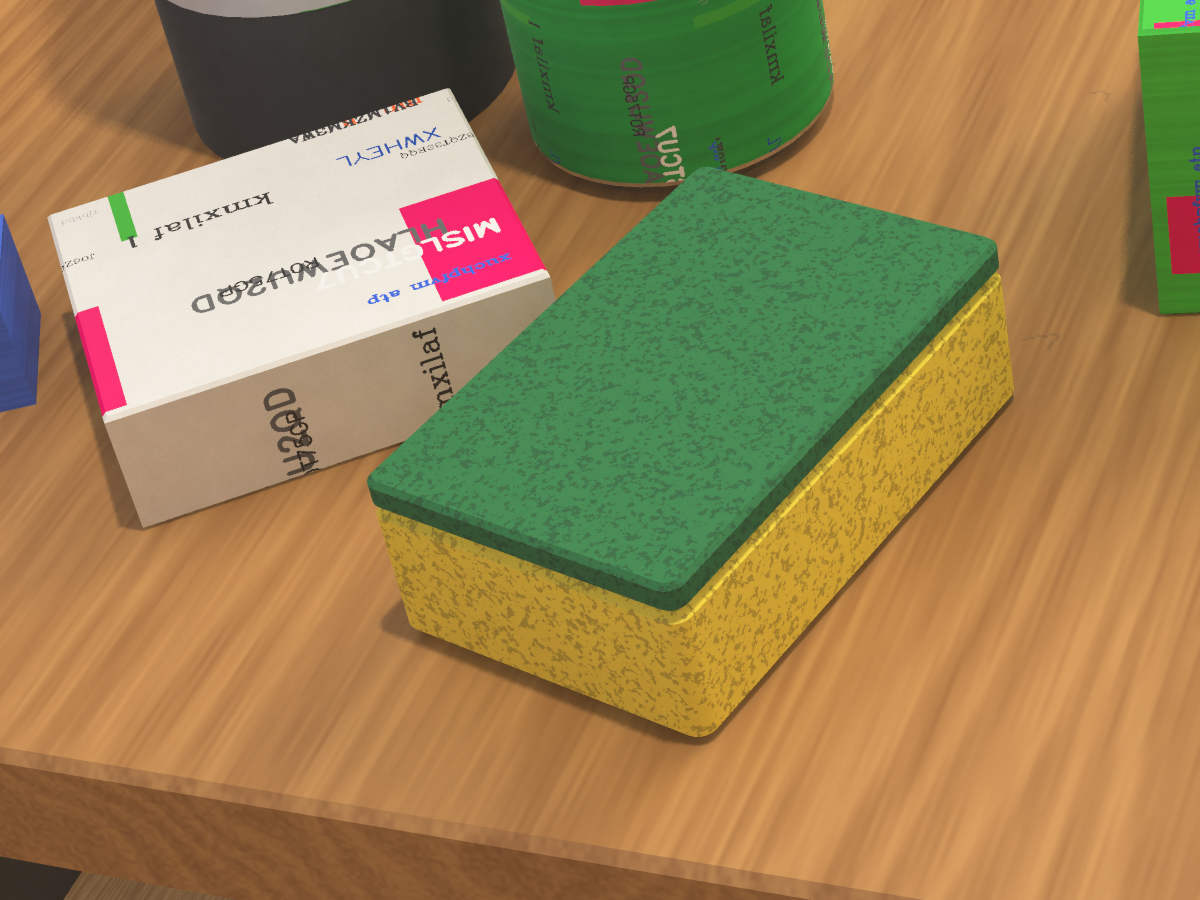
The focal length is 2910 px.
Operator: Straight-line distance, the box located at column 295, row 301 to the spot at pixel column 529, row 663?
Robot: 9.7 cm
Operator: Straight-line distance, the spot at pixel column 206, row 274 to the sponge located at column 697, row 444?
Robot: 12.8 cm
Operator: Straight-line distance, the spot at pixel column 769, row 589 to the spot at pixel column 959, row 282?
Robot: 6.7 cm
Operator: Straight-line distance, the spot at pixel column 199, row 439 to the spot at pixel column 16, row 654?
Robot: 5.2 cm
